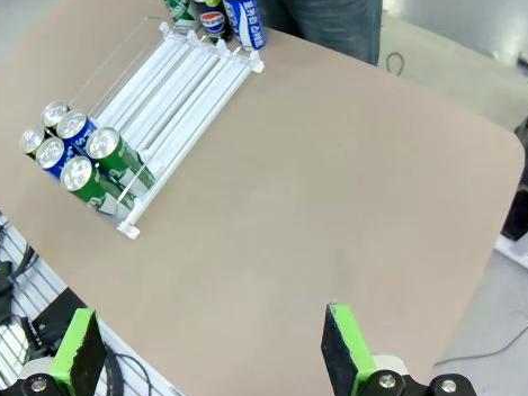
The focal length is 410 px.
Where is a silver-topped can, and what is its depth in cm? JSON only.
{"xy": [74, 128], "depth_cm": 57.8}
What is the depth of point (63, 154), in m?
0.567
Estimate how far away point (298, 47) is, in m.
0.709
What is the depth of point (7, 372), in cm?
74.8
